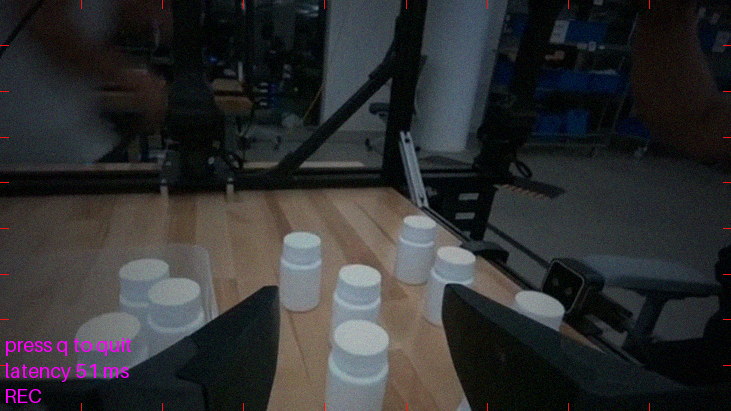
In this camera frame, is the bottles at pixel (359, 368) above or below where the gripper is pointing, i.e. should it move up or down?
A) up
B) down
B)
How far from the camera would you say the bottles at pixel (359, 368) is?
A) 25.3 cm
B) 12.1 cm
A)
